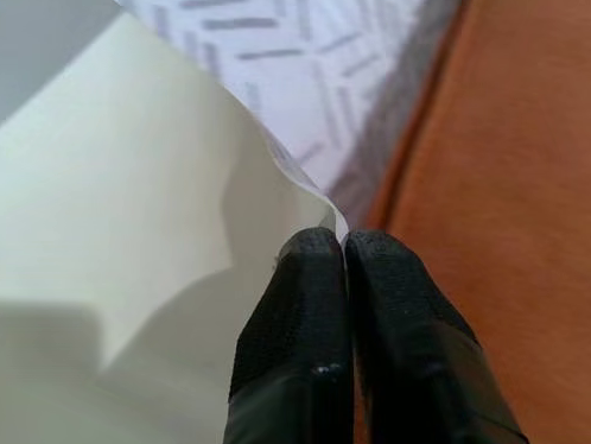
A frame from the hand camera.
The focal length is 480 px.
Operator: Out of the spot at pixel (311,146) and the spot at pixel (532,102), which is closer in?
Robot: The spot at pixel (532,102) is closest.
Operator: Out of the spot at pixel (293,13) and the spot at pixel (482,150), which is closer in?
Robot: The spot at pixel (482,150) is closest.
Operator: Out of the spot at pixel (534,164) and the spot at pixel (367,137), which is closer in?
Robot: The spot at pixel (534,164) is closest.
Operator: What depth does the camera see the spot at pixel (383,48) at? (in mm) No need to be exact.
Robot: 250mm, roughly.
Operator: Estimate how far the spot at pixel (532,102) lies from the spot at pixel (383,48) in the physical scene. (in mm) No need to be exact.
Robot: About 96mm apart.
Operator: So how far is the spot at pixel (534,164) from the spot at pixel (367,137)? (in mm) No need to be exact.
Robot: Looks like 89mm.
